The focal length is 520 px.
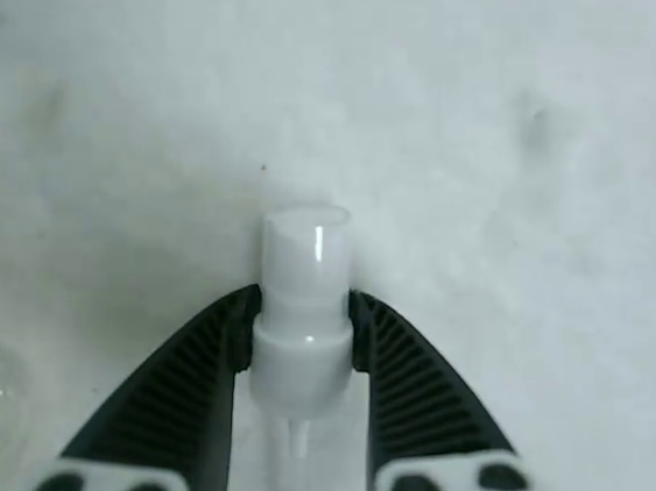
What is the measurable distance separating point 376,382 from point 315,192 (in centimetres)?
4.5

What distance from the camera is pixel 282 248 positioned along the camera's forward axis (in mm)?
115

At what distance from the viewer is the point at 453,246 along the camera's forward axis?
12.4 cm

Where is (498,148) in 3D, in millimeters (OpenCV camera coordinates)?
(38, -22, 117)

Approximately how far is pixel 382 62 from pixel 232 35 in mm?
32

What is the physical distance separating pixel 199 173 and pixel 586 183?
8.7 cm

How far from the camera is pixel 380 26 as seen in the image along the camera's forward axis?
109 millimetres

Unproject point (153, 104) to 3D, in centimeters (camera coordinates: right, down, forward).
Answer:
(-3.8, -3.1, 11.4)

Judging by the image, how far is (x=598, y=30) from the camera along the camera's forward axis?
10.9 cm

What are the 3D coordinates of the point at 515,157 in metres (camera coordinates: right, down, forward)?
(0.042, -0.020, 0.118)

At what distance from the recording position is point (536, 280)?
0.407 ft

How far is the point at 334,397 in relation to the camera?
0.408 feet

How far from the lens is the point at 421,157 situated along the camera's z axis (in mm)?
118

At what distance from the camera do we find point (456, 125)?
11.6 cm

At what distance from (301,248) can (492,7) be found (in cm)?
6.2

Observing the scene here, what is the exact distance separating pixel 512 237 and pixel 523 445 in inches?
2.31

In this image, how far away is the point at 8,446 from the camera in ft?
0.463

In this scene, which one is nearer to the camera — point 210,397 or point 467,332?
point 210,397

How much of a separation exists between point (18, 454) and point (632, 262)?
0.165 meters
